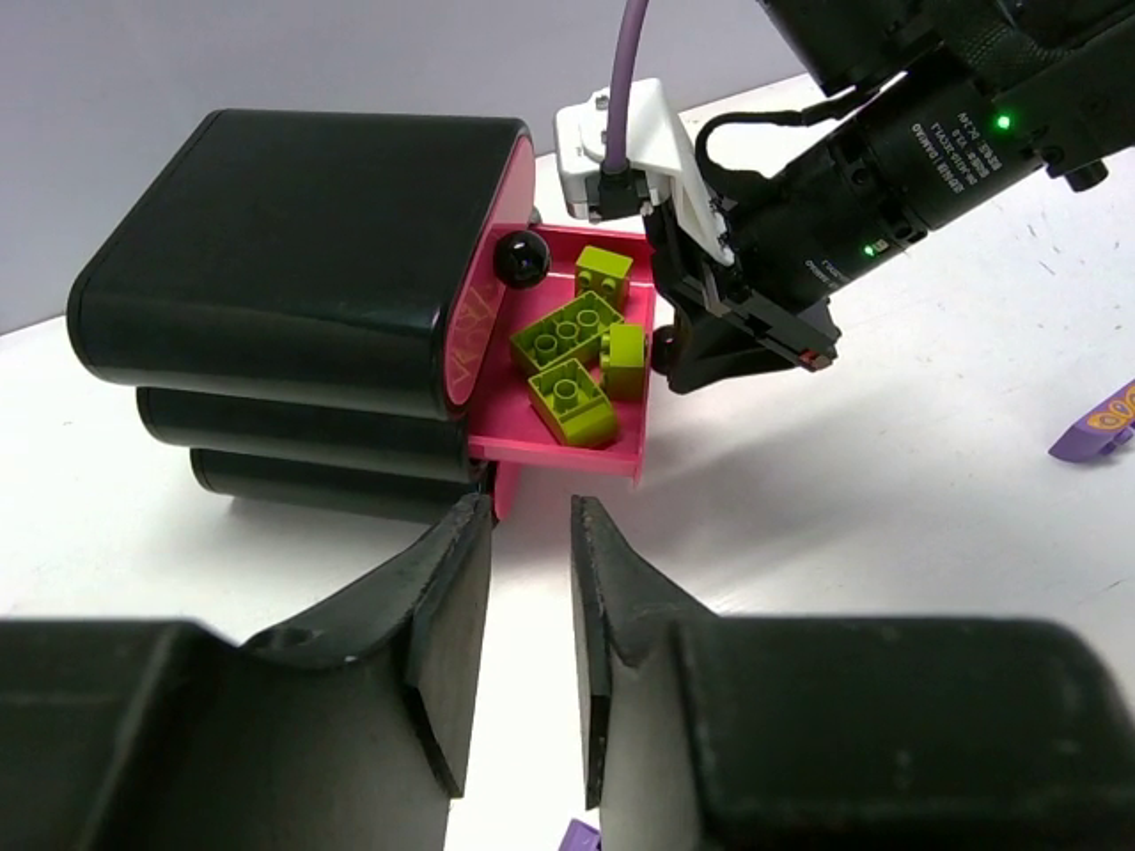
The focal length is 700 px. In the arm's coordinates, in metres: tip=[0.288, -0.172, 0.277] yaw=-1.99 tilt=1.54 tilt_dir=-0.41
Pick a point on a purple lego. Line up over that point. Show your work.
Purple lego: at (1102, 429)
Where the gripper would land: (574, 775)
Offset right in the image ≈ 0.322 m
Offset up in the image ≈ 0.180 m
Image right, in the arm's axes = (cos(yaw), sin(yaw)) = (cos(-1.99), sin(-1.99)) = (-0.407, -0.913)
Image up, in the arm's axes = (-sin(yaw), cos(yaw)) = (0.913, -0.407)
Move = offset right · image right + offset up · image up = 0.322 · (-0.407, -0.913) + 0.180 · (0.913, -0.407) = (0.033, -0.367) m
Goal = tip + move = (0.288, -0.172) + (0.033, -0.367) = (0.321, -0.539) m
Distance to move = √(0.033² + (-0.367)²) = 0.368 m
Lined up before the move (within 0.02 m)? 0.368 ≥ 0.02, so no
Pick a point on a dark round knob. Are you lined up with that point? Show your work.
Dark round knob: at (522, 257)
Where the gripper would land: (574, 775)
Offset right in the image ≈ -0.019 m
Offset up in the image ≈ 0.207 m
Image right, in the arm's axes = (cos(yaw), sin(yaw)) = (cos(-1.99), sin(-1.99)) = (-0.407, -0.913)
Image up, in the arm's axes = (-sin(yaw), cos(yaw)) = (0.913, -0.407)
Move = offset right · image right + offset up · image up = -0.019 · (-0.407, -0.913) + 0.207 · (0.913, -0.407) = (0.197, -0.067) m
Goal = tip + move = (0.288, -0.172) + (0.197, -0.067) = (0.485, -0.239) m
Distance to move = √(0.197² + (-0.067)²) = 0.208 m
Lined up (within 0.02 m)? 0.208 ≥ 0.02, so no
